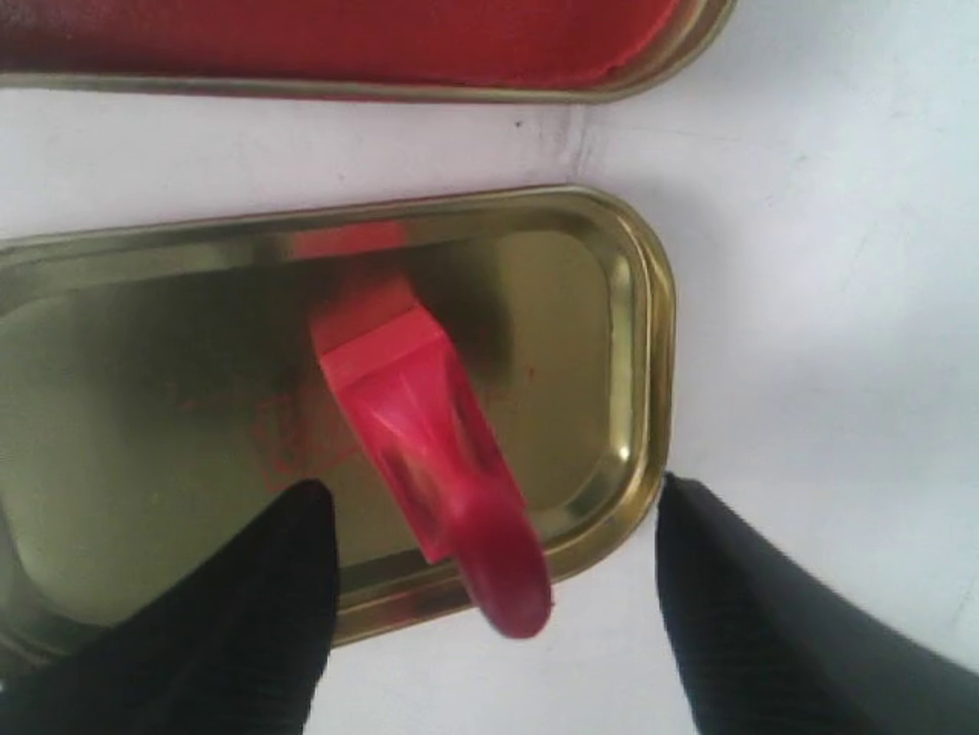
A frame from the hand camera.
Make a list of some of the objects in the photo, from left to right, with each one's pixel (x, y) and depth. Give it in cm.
- gold metal tray: [159, 386]; 13.0 cm
- red tray: [366, 48]; 11.4 cm
- gold metal tray: [698, 23]; 13.3 cm

